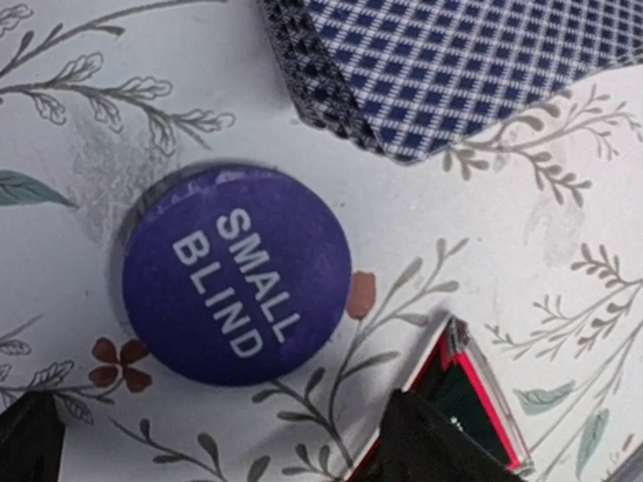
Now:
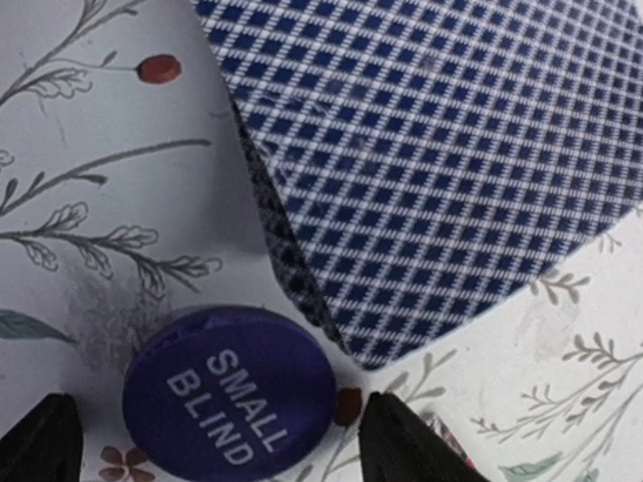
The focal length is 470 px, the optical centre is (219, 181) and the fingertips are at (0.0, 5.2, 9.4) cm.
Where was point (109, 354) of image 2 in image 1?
[111, 219]
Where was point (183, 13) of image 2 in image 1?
out of view
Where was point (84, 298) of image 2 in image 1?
[90, 154]
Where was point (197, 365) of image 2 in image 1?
[206, 227]
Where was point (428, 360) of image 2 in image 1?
[441, 246]
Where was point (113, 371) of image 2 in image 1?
[114, 240]
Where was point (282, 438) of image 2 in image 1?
[294, 324]
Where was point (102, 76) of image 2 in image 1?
out of view
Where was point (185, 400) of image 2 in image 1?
[191, 271]
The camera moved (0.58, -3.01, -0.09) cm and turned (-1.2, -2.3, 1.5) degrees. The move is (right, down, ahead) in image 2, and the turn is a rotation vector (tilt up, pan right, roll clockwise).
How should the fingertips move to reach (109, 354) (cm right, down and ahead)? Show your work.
Match in image 1: (111, 219)
Lens distortion: large, but it mostly cancels out here
Without the rotation = (111, 219) rotated by (1.2, 2.3, -1.5) degrees = (132, 211)
Disparity in y = 211 - 354 = -143 px
Pixels from centre = 211 - 181 = 30 px
Depth = (focal length * move down - pixels from centre * move ahead) / disparity = (470 * (-3.01) - 30 * (-0.09)) / (-143) = (-1414.7 - (-2.7)) / (-143) = -1412 / (-143) = 9.9 cm
Right of the camera ~ -2.5 cm
Down from the camera ~ 3.9 cm
Offset = (right, down, depth) - fingertips = (-2.5, 3.9, 9.9) - (0.0, 5.2, 9.4) = (-2.5, -1.3, 0.5) cm
Between the fingers? maybe
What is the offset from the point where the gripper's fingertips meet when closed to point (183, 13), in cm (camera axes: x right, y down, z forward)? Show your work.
Match in image 1: out of view, so can't triangulate
Estimated depth ~ 8.4 cm
Right of the camera = (x - centre x) * depth / focal length = (183 - 219) * 8.4 / 470 = -0.6 cm
Down from the camera = (y - centre y) * depth / focal length = (13 - 181) * 8.4 / 470 = -3.0 cm
Offset = (right, down, depth) - fingertips = (-0.6, -3.0, 8.4) - (0.0, 5.2, 9.4) = (-0.6, -8.2, -1.0) cm
Between the fingers? no
